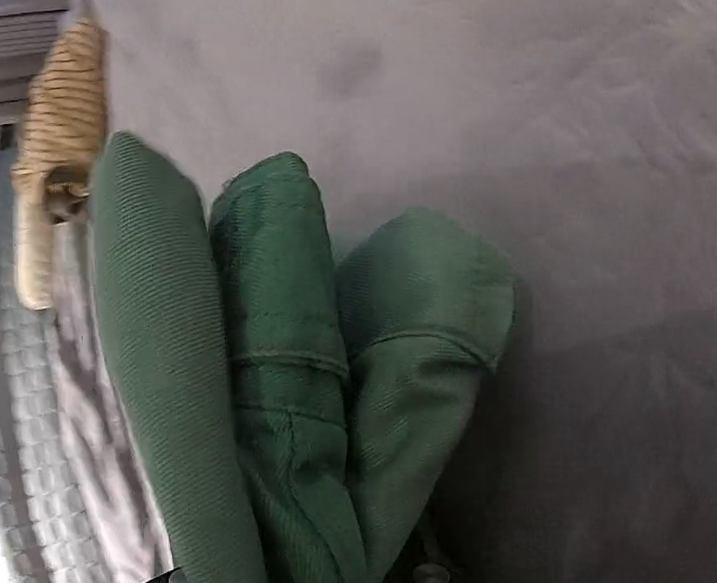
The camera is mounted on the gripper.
Prompt: How far off is the quilted headboard near 8,389 from whoever took this picture? In mm, please. Leave out the unit.
Response: 1165

Prompt: The green garment near 283,363 — depth? In mm, please. Leave out the unit.
Response: 82

Prompt: Guess how far the spot at pixel 89,558 is from the lens. In mm, please. Leave out the unit.
Response: 1038

Prompt: Let me know the depth of the spot at pixel 90,73. In mm, please. Leave out the unit.
Response: 708

Prompt: the camera and the spot at pixel 2,389 more than 2000 millimetres apart? (yes/no)
Response: No

Prompt: Report the depth value at the spot at pixel 231,552. In mm, please. Leave out the unit.
Response: 64

Prompt: Could you check if the striped tan cloth near 66,127 is closer to the camera than 1700 millimetres? (yes/no)
Response: Yes

